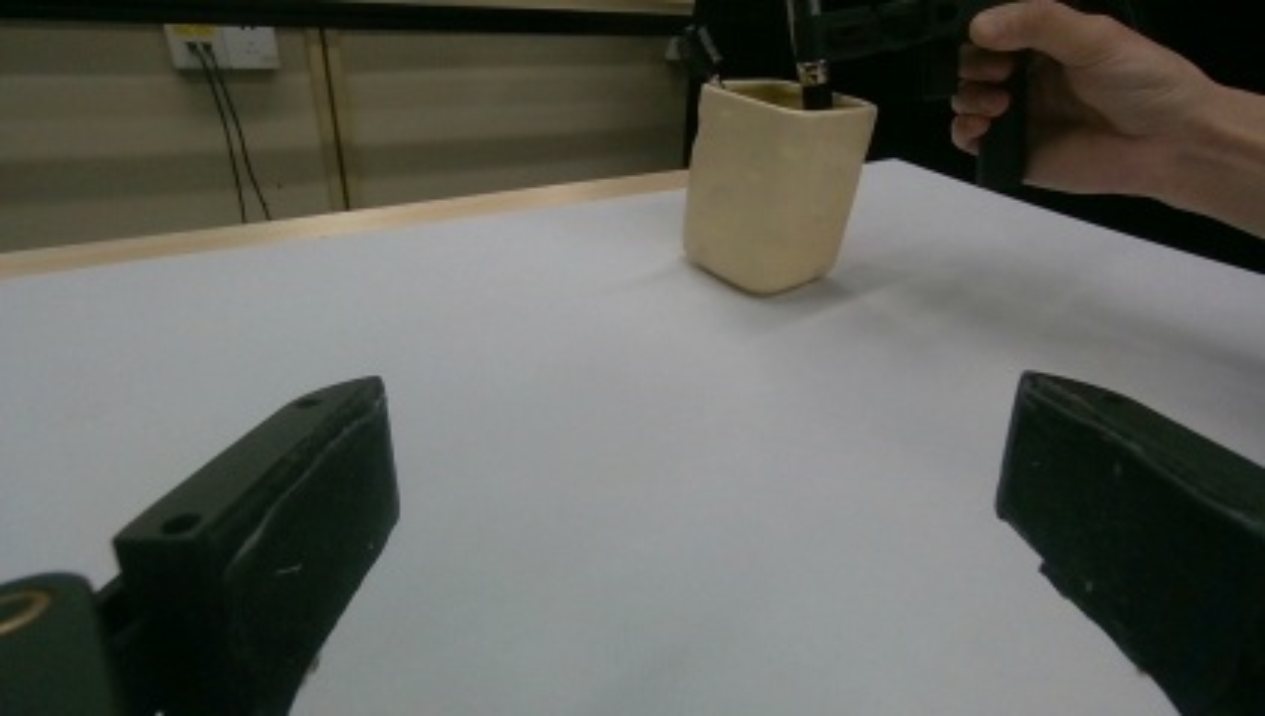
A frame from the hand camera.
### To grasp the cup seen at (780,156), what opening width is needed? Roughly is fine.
~10 centimetres

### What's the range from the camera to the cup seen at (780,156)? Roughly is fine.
~34 centimetres

